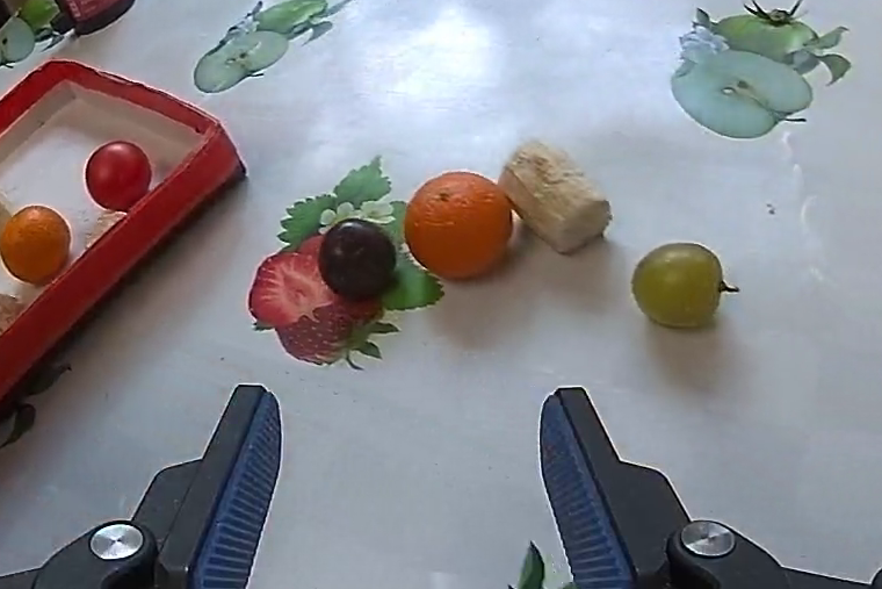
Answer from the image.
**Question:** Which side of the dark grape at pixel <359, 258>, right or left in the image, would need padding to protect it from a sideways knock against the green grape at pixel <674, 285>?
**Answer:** right

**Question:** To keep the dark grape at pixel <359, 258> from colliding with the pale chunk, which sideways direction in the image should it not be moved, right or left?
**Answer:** right

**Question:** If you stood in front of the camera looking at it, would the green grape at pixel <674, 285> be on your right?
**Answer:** no

